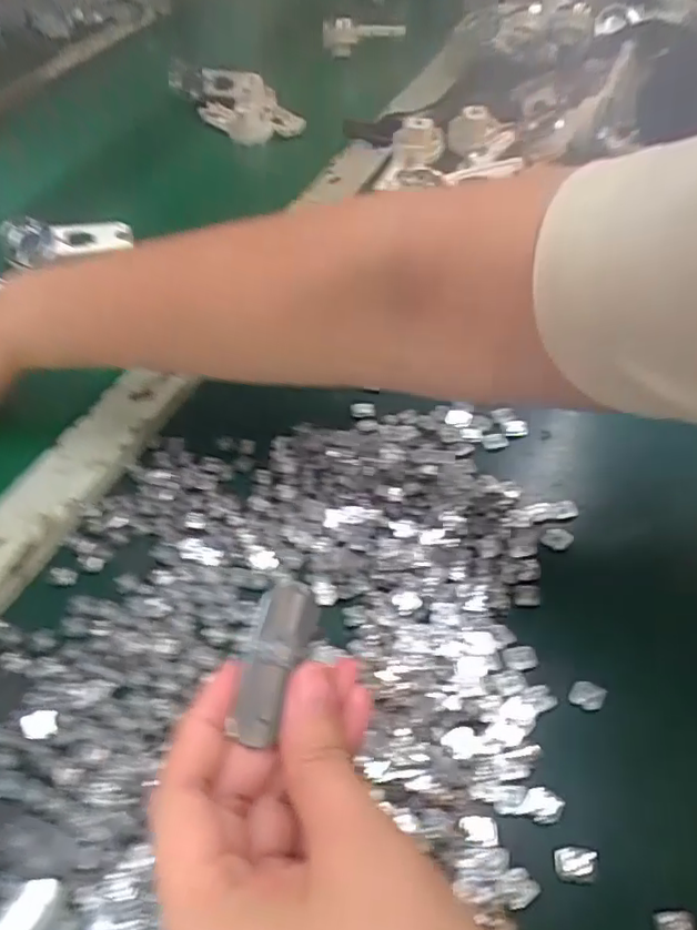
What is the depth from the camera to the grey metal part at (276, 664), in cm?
19.9
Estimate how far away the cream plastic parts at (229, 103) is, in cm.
65.8
